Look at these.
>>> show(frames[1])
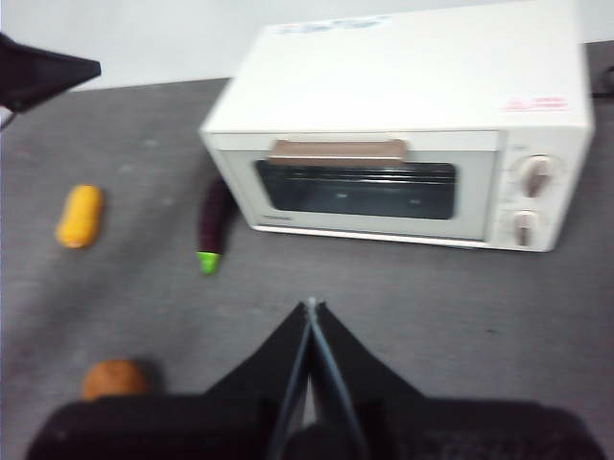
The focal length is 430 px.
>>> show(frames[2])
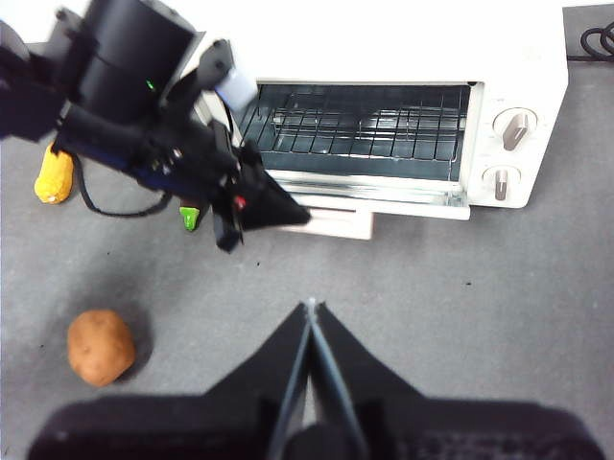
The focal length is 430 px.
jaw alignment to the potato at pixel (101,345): 22.1 centimetres to the left, 20.4 centimetres down.
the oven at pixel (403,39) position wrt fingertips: 8.4 centimetres to the right, 9.0 centimetres up, 34.4 centimetres forward.
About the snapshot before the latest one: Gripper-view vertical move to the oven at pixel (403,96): Up.
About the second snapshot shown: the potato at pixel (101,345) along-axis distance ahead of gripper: 27.2 centimetres.
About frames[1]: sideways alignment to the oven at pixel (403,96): 8.5 centimetres to the right.
